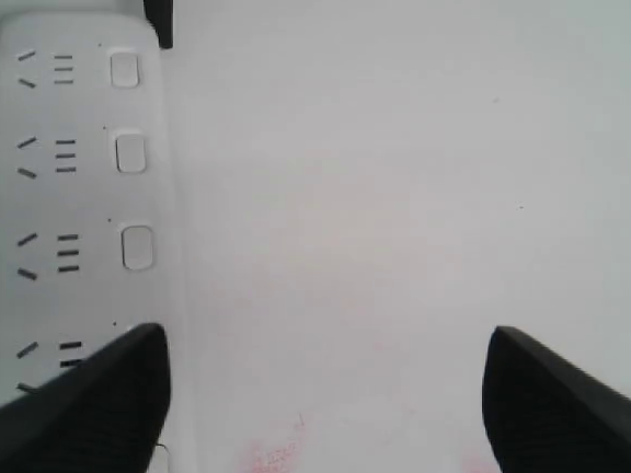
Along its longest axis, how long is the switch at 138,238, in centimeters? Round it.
2
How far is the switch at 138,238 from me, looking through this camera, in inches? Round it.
9
